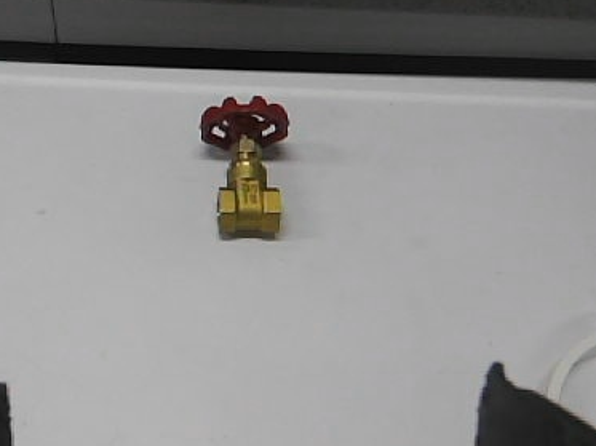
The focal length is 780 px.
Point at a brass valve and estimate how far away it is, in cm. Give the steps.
Pixel: (242, 128)
Edge pixels: (244, 104), (244, 234)
Size in the image = 234 - 104 = 130 px
True size: about 7.1 cm
Distance from the camera = focal length * true size / size in the image = 780 * 7.1 / 130 = 42.6 cm
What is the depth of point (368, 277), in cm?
43.2
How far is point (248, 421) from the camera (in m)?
0.380
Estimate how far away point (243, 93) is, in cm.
50.1
